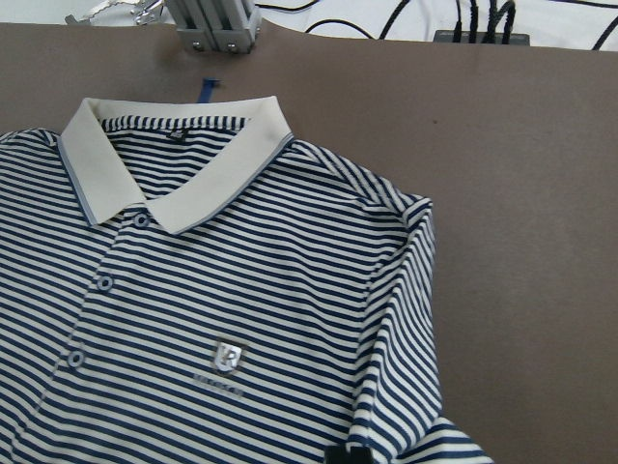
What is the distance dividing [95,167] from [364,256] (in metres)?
0.22

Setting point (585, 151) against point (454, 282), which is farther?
point (585, 151)

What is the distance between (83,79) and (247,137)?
0.614ft

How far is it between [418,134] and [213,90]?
17.1cm

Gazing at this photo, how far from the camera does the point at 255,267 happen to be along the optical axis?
11.49 inches

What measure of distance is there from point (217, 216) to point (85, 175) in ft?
0.37

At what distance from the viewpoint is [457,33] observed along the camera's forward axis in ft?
1.42

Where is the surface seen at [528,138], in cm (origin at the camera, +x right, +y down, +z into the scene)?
(14.9, -6.3, 30.4)

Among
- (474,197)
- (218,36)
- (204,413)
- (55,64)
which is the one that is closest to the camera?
(204,413)

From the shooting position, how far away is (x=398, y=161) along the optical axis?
313mm

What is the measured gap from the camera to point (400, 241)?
28.3 cm

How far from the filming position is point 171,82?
0.38 metres

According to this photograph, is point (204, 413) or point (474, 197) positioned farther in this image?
point (474, 197)

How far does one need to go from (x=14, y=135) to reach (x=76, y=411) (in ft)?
0.80

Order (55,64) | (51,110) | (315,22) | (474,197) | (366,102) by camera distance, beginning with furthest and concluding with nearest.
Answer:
(315,22) → (55,64) → (51,110) → (366,102) → (474,197)

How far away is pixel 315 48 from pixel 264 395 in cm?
27.2

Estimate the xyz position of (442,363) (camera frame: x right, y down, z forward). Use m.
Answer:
(0.074, 0.075, 0.250)

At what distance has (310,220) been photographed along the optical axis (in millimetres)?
301

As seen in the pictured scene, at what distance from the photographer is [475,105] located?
1.059 ft

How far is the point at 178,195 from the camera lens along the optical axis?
1.053ft

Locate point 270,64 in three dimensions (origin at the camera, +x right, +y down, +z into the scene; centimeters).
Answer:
(-3.3, -13.7, 36.9)

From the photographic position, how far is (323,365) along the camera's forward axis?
0.26 metres

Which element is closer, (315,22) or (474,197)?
(474,197)
